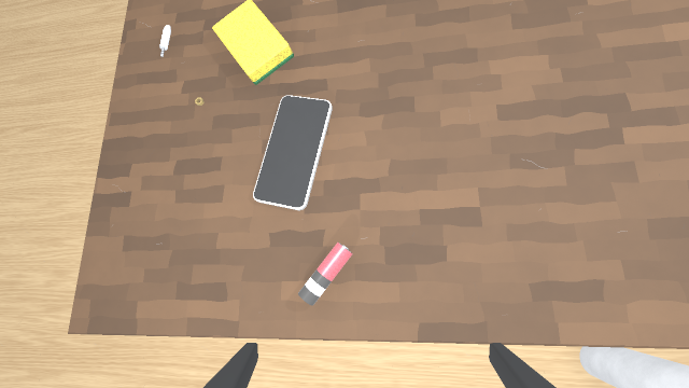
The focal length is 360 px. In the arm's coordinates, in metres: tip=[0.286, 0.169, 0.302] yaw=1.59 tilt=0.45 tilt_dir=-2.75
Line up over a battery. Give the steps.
Battery: pixel (325, 274)
Where the gripper would land: (397, 314)
Offset right in the picture ≈ -0.073 m
Offset up in the picture ≈ 0.040 m
Picture right, in the arm's axes = (cos(yaw), sin(yaw)) = (cos(1.59), sin(1.59)) = (-0.019, 1.000)
Picture up, in the arm's axes = (-sin(yaw), cos(yaw)) = (-1.000, -0.019)
Move = offset right * picture right + offset up * picture up = -0.073 * (-0.019, 1.000) + 0.040 * (-1.000, -0.019) = (-0.039, -0.074) m
New position = tip + move = (0.286, 0.169) + (-0.039, -0.074) = (0.247, 0.095) m
Distance to move = sqrt((-0.039)^2 + (-0.074)^2) = 0.084 m
Lined up already (within 0.02 m)? 0.084 >= 0.02, so no
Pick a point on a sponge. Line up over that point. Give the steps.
Sponge: pixel (253, 41)
Where the gripper would land: (397, 314)
Offset right in the picture ≈ -0.174 m
Offset up in the picture ≈ 0.337 m
Picture right, in the arm's axes = (cos(yaw), sin(yaw)) = (cos(1.59), sin(1.59)) = (-0.019, 1.000)
Picture up, in the arm's axes = (-sin(yaw), cos(yaw)) = (-1.000, -0.019)
Move = offset right * picture right + offset up * picture up = -0.174 * (-0.019, 1.000) + 0.337 * (-1.000, -0.019) = (-0.334, -0.180) m
New position = tip + move = (0.286, 0.169) + (-0.334, -0.180) = (-0.048, -0.011) m
Distance to move = sqrt((-0.334)^2 + (-0.180)^2) = 0.379 m
Lined up already (within 0.02 m)? 0.379 >= 0.02, so no
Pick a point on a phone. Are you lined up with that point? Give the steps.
Phone: pixel (293, 152)
Where the gripper would land: (397, 314)
Offset right in the picture ≈ -0.119 m
Offset up in the picture ≈ 0.186 m
Picture right, in the arm's axes = (cos(yaw), sin(yaw)) = (cos(1.59), sin(1.59)) = (-0.019, 1.000)
Picture up, in the arm's axes = (-sin(yaw), cos(yaw)) = (-1.000, -0.019)
Move = offset right * picture right + offset up * picture up = -0.119 * (-0.019, 1.000) + 0.186 * (-1.000, -0.019) = (-0.184, -0.123) m
New position = tip + move = (0.286, 0.169) + (-0.184, -0.123) = (0.102, 0.046) m
Distance to move = sqrt((-0.184)^2 + (-0.123)^2) = 0.221 m
Lined up (within 0.02 m)? 0.221 >= 0.02, so no
